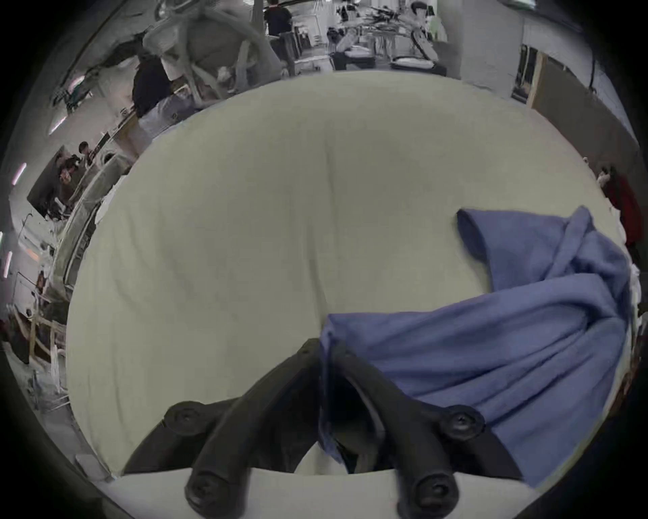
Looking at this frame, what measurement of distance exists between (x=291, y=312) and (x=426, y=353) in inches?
3.98

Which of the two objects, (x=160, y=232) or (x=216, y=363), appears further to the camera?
(x=160, y=232)

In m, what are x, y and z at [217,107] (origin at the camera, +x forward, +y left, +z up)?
(0.481, 0.391, 0.556)

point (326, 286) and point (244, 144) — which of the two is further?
point (244, 144)

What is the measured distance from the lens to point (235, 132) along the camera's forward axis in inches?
11.79

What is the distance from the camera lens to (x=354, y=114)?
0.257 m

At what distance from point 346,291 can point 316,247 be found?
0.044m

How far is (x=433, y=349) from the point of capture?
0.110 metres

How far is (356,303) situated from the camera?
0.133 m

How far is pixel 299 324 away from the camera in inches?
5.17

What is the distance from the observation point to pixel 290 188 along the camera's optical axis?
0.630 ft

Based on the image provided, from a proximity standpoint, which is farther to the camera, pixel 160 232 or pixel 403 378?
pixel 160 232

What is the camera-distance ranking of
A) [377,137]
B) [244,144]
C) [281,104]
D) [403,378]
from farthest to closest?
[281,104] → [244,144] → [377,137] → [403,378]

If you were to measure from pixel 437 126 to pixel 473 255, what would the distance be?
23.5cm

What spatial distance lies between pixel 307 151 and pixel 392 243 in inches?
6.38

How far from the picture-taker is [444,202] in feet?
0.520

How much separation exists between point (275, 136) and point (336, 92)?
225mm

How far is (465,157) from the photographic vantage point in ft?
0.605

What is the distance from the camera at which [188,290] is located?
157mm

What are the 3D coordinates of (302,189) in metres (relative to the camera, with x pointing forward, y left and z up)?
(0.188, 0.022, 0.072)

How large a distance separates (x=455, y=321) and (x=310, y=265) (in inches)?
4.60

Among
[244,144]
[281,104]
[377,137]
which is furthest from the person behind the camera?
[281,104]

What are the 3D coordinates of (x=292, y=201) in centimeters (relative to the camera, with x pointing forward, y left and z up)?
(18.2, 3.1, 5.8)
